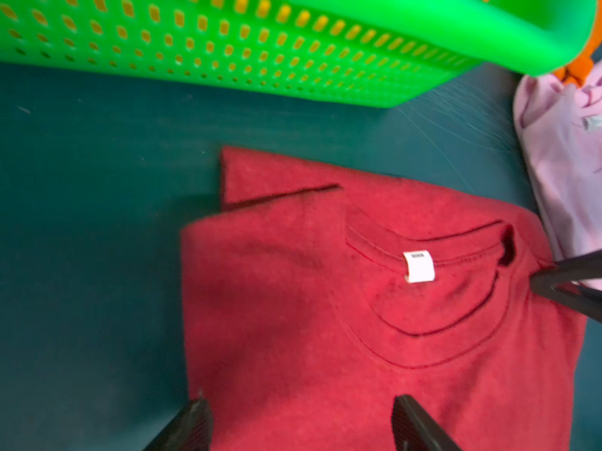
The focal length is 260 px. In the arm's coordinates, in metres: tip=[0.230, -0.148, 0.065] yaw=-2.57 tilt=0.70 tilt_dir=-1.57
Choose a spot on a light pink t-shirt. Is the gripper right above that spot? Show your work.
Light pink t-shirt: pixel (581, 130)
Where the gripper would land: (272, 355)
Gap right in the image ≈ 0.327 m
Gap up in the image ≈ 0.174 m
Image right, in the arm's axes = (cos(yaw), sin(yaw)) = (cos(-2.57), sin(-2.57)) = (-0.841, -0.541)
Image up, in the arm's axes = (-sin(yaw), cos(yaw)) = (0.541, -0.841)
Move = gap right × image right + gap up × image up = 0.327 × (-0.841, -0.541) + 0.174 × (0.541, -0.841) = (-0.181, -0.323) m
Target = tip + move = (0.230, -0.148) + (-0.181, -0.323) = (0.049, -0.471) m
Distance to move = √((-0.181)² + (-0.323)²) = 0.370 m
Lined up (within 0.02 m)? 0.370 ≥ 0.02, so no
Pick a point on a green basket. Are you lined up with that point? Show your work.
Green basket: pixel (371, 52)
Where the gripper would land: (272, 355)
Gap right in the image ≈ 0.031 m
Gap up in the image ≈ 0.131 m
Image right, in the arm's axes = (cos(yaw), sin(yaw)) = (cos(-2.57), sin(-2.57)) = (-0.841, -0.541)
Image up, in the arm's axes = (-sin(yaw), cos(yaw)) = (0.541, -0.841)
Move = gap right × image right + gap up × image up = 0.031 × (-0.841, -0.541) + 0.131 × (0.541, -0.841) = (0.045, -0.127) m
Target = tip + move = (0.230, -0.148) + (0.045, -0.127) = (0.275, -0.275) m
Distance to move = √(0.045² + (-0.127)²) = 0.135 m
Lined up (within 0.02 m)? 0.135 ≥ 0.02, so no
